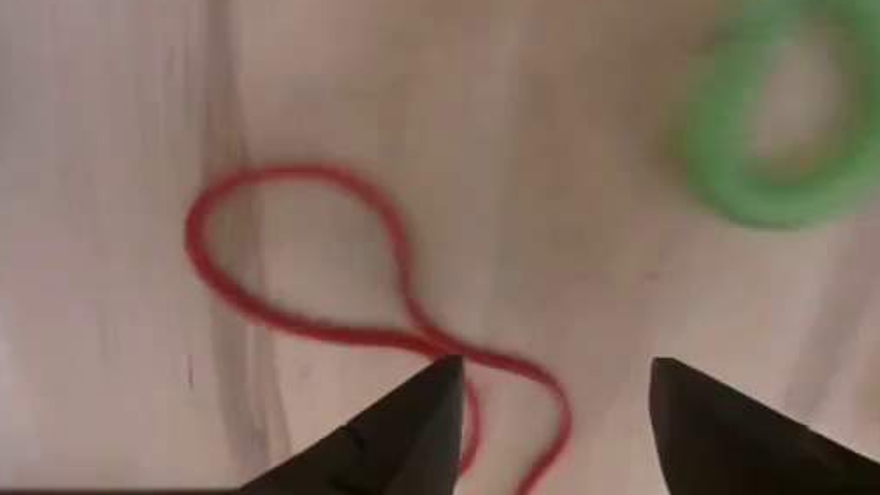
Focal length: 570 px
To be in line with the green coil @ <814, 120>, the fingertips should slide 4.7 cm to the right.
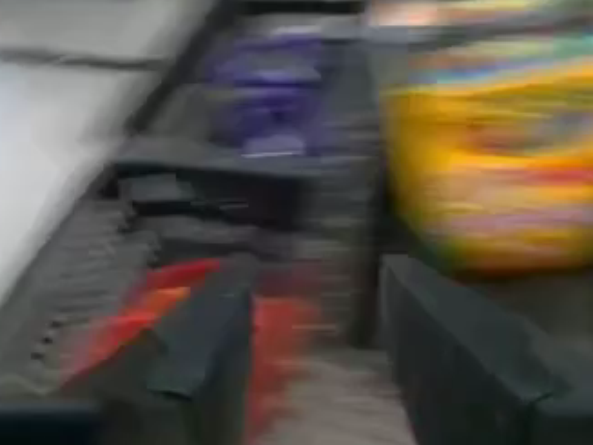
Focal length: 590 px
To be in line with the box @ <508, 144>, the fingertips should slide 6.7 cm to the right.
